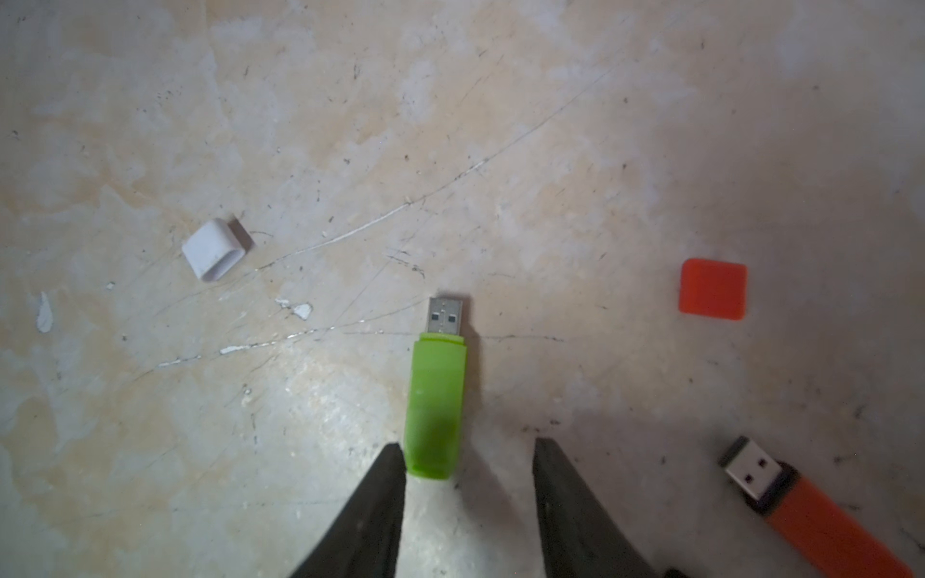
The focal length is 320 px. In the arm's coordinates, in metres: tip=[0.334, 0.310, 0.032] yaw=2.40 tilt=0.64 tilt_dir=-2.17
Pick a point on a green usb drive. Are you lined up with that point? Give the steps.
Green usb drive: pixel (436, 400)
Spot straight below the gripper: (473, 448)
Offset right in the picture ~ -0.012 m
Offset up in the picture ~ 0.016 m
Picture right, in the arm's axes = (cos(yaw), sin(yaw)) = (cos(2.40), sin(2.40)) = (-0.737, 0.675)
Picture up, in the arm's axes = (-sin(yaw), cos(yaw)) = (-0.675, -0.737)
Move = offset right * picture right + offset up * picture up = -0.012 * (-0.737, 0.675) + 0.016 * (-0.675, -0.737) = (-0.002, -0.020) m
Goal = tip + move = (0.334, 0.310) + (-0.002, -0.020) = (0.332, 0.290) m
Distance to move = sqrt((-0.002)**2 + (-0.020)**2) = 0.02010 m
Lined up (within 0.02 m)? 0.02010 >= 0.02, so no
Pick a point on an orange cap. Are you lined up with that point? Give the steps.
Orange cap: pixel (714, 289)
Spot straight below the gripper: (473, 448)
Offset right in the picture ~ 0.080 m
Offset up in the picture ~ 0.052 m
Picture right, in the arm's axes = (cos(yaw), sin(yaw)) = (cos(2.40), sin(2.40)) = (-0.737, 0.675)
Picture up, in the arm's axes = (-sin(yaw), cos(yaw)) = (-0.675, -0.737)
Move = offset right * picture right + offset up * picture up = 0.080 * (-0.737, 0.675) + 0.052 * (-0.675, -0.737) = (-0.094, 0.016) m
Goal = tip + move = (0.334, 0.310) + (-0.094, 0.016) = (0.240, 0.326) m
Distance to move = sqrt((-0.094)**2 + 0.016**2) = 0.095 m
Lined up (within 0.02 m)? 0.095 >= 0.02, so no
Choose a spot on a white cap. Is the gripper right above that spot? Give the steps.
White cap: pixel (214, 249)
Spot straight below the gripper: (473, 448)
Offset right in the picture ~ -0.101 m
Offset up in the picture ~ 0.067 m
Picture right, in the arm's axes = (cos(yaw), sin(yaw)) = (cos(2.40), sin(2.40)) = (-0.737, 0.675)
Picture up, in the arm's axes = (-sin(yaw), cos(yaw)) = (-0.675, -0.737)
Move = offset right * picture right + offset up * picture up = -0.101 * (-0.737, 0.675) + 0.067 * (-0.675, -0.737) = (0.029, -0.118) m
Goal = tip + move = (0.334, 0.310) + (0.029, -0.118) = (0.363, 0.192) m
Distance to move = sqrt(0.029**2 + (-0.118)**2) = 0.122 m
Lined up (within 0.02 m)? 0.122 >= 0.02, so no
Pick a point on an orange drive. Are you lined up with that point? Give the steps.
Orange drive: pixel (801, 505)
Spot straight below the gripper: (473, 448)
Offset right in the picture ~ 0.098 m
Offset up in the picture ~ -0.009 m
Picture right, in the arm's axes = (cos(yaw), sin(yaw)) = (cos(2.40), sin(2.40)) = (-0.737, 0.675)
Picture up, in the arm's axes = (-sin(yaw), cos(yaw)) = (-0.675, -0.737)
Move = offset right * picture right + offset up * picture up = 0.098 * (-0.737, 0.675) + (-0.009) * (-0.675, -0.737) = (-0.066, 0.073) m
Goal = tip + move = (0.334, 0.310) + (-0.066, 0.073) = (0.268, 0.383) m
Distance to move = sqrt((-0.066)**2 + 0.073**2) = 0.098 m
Lined up (within 0.02 m)? 0.098 >= 0.02, so no
